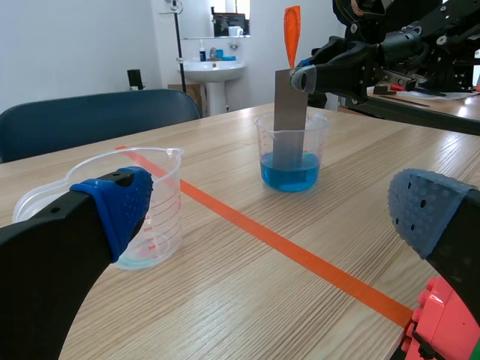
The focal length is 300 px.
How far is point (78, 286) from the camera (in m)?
0.077
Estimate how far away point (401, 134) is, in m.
0.601
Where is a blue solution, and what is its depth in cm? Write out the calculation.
Pixel: (301, 179)
Endpoints: (261, 172), (318, 172)
Apparent size = 318 - 261 = 57 px
Real size: about 7.4 cm
Depth = focal length * real size / apparent size = 300 * 7.4 / 57 = 38.9 cm
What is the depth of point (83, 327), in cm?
20.8
